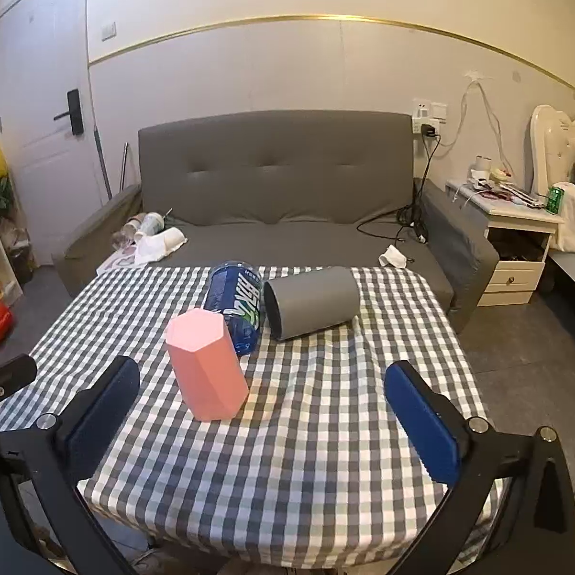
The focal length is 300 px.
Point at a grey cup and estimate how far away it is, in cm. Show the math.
Pixel: (312, 303)
Opposite edges: (305, 272), (319, 331)
Size in the image = sqrt((319 - 305)**2 + (331 - 272)**2) = 61 px
Real size ~ 7.1 cm
Distance from the camera = focal length * real size / size in the image = 300 * 7.1 / 61 = 34.9 cm
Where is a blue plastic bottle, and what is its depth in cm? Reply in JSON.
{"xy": [235, 305], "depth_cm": 30.5}
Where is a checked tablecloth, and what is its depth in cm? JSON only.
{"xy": [312, 432], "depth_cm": 24.2}
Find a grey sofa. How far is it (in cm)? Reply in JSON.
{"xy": [278, 183], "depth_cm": 113.4}
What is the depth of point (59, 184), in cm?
139.1
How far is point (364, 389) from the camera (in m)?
0.271
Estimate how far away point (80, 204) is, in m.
1.445
